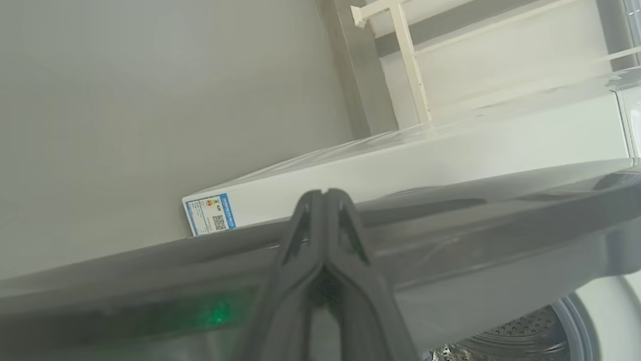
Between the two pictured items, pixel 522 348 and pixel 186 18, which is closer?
pixel 522 348

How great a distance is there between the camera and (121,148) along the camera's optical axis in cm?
66.6

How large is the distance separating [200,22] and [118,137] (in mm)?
317

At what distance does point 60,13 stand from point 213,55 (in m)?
0.300

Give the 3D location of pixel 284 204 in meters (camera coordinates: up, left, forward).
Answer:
(-0.035, 0.053, 0.622)

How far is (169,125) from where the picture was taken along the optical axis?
747 millimetres

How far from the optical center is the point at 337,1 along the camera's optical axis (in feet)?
3.803

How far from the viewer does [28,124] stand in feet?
1.836

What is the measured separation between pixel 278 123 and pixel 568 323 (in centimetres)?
71.3

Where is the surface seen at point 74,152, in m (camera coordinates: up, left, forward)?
(0.042, 0.362, 0.606)

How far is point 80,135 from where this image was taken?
24.26 inches

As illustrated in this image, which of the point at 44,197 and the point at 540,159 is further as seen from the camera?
the point at 44,197

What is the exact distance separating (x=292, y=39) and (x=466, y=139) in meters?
0.761

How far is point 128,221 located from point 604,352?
665 millimetres

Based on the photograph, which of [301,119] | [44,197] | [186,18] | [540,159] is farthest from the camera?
[301,119]

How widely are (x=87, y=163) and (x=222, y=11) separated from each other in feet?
1.521

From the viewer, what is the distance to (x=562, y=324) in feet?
1.628

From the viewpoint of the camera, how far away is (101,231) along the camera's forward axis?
2.052ft

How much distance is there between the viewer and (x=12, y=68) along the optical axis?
1.803ft

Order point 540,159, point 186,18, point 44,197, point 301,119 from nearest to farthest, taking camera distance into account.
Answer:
point 540,159, point 44,197, point 186,18, point 301,119

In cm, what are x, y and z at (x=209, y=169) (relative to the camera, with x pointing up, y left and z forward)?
(2.2, 21.5, 80.3)

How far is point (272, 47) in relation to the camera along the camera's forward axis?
3.329 feet

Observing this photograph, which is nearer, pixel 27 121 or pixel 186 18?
pixel 27 121
